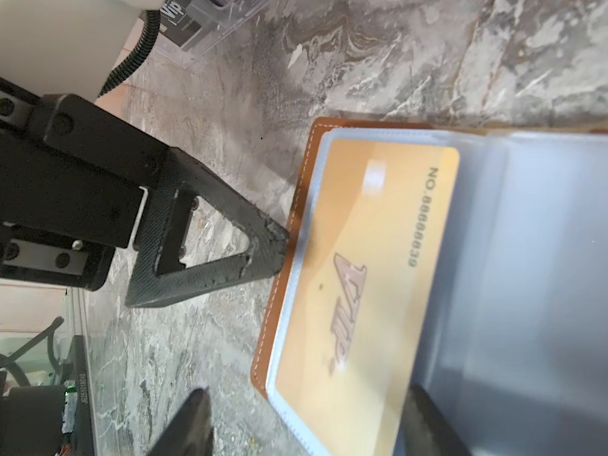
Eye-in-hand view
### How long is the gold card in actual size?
about 8.7 centimetres

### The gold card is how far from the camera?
about 12.1 centimetres

